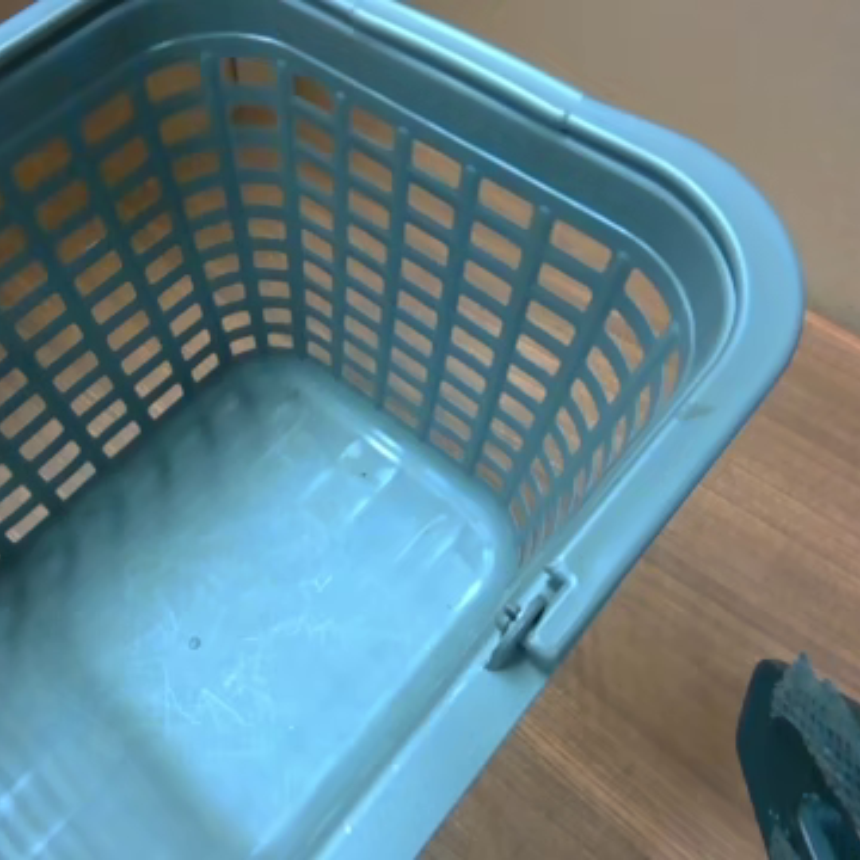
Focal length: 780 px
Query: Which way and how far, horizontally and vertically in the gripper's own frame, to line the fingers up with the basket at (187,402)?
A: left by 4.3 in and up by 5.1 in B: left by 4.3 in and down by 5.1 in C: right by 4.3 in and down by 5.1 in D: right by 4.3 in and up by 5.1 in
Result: B: left by 4.3 in and down by 5.1 in
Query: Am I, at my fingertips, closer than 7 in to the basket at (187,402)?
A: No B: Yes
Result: A: No
